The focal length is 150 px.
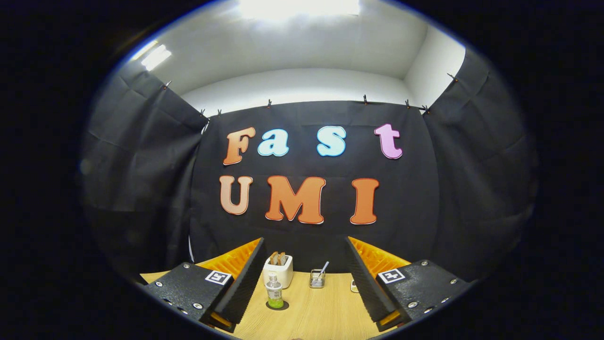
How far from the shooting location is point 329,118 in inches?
39.34

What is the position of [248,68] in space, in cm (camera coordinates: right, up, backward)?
(-89.3, 191.9, -170.4)

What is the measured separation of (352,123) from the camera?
95.4 centimetres

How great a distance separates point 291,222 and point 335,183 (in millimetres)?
352

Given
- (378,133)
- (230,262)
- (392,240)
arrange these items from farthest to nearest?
(378,133)
(392,240)
(230,262)

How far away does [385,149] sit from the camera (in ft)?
2.824

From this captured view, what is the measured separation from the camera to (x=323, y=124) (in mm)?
986

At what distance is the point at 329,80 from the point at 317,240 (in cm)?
205.0

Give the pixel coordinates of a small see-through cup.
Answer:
(317, 279)

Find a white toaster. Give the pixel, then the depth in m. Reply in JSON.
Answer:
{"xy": [278, 269], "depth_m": 0.555}

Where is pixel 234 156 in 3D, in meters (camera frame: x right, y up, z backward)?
(-0.529, 0.170, -1.058)

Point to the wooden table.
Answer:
[321, 311]

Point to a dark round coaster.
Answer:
(286, 306)

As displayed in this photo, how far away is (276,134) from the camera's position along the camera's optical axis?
1.029 meters

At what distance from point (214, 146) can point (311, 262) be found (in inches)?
49.23

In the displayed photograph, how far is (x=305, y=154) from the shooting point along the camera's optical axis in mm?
934

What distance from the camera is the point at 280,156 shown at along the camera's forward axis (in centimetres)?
96.8

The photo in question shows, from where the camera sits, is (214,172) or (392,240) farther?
(214,172)

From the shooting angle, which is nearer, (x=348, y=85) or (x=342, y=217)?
(x=342, y=217)

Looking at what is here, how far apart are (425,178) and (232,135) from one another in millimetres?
1455

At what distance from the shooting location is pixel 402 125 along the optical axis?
895 mm
